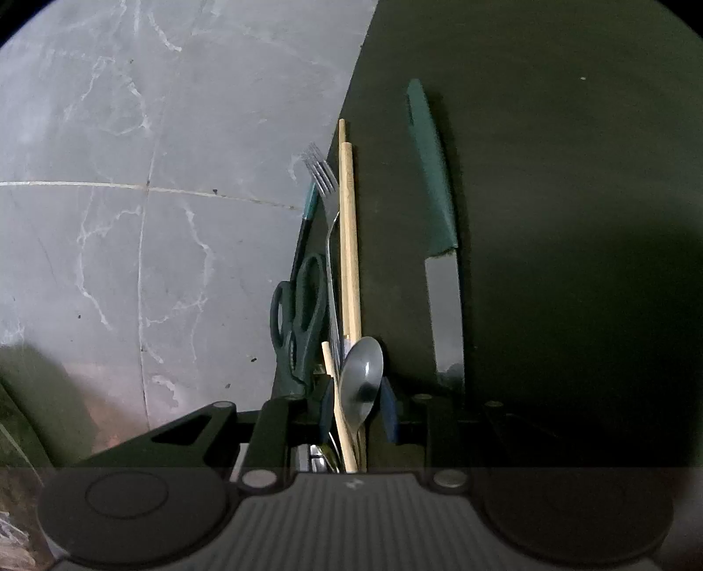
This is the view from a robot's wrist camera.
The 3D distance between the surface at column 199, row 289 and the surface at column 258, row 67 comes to seven inches.
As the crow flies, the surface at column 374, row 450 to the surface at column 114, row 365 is ten inches.
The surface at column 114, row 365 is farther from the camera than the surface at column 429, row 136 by four inches.
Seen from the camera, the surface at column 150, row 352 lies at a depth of ten inches.
